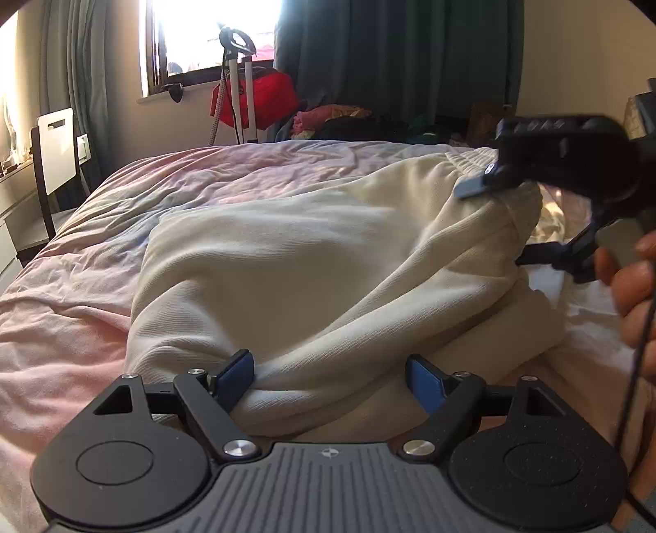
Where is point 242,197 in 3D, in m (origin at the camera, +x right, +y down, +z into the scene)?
(-0.137, -0.139, 0.449)

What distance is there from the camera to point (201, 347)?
0.139 meters

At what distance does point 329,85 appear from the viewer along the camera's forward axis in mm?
1383

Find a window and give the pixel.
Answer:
[204, 37]

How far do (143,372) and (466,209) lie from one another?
21.4 cm

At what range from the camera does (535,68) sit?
48.68 inches

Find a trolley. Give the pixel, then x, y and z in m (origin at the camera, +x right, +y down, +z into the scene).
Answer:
[250, 112], at (-0.360, -0.776, 1.174)

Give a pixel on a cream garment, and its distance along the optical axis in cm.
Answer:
[311,262], 19.3 cm

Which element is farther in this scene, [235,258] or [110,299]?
[110,299]

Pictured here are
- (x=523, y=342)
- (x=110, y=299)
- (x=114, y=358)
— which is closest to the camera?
(x=523, y=342)

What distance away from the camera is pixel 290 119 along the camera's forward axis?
1.380 metres

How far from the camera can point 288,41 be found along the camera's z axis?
1.202m

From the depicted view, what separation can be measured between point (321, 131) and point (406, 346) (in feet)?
4.004

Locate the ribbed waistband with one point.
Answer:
(471, 158)

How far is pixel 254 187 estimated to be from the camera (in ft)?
1.604

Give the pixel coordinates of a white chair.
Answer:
[57,151]

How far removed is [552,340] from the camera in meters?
0.176

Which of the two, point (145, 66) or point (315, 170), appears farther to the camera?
point (145, 66)

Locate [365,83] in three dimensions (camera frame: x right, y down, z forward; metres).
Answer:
(0.195, -1.136, 1.424)

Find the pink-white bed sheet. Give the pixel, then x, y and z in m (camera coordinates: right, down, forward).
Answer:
(82, 328), at (-0.233, 0.039, 0.215)

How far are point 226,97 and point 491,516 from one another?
56.42 inches

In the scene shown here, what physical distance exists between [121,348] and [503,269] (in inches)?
11.52

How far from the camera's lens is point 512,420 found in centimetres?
6.6
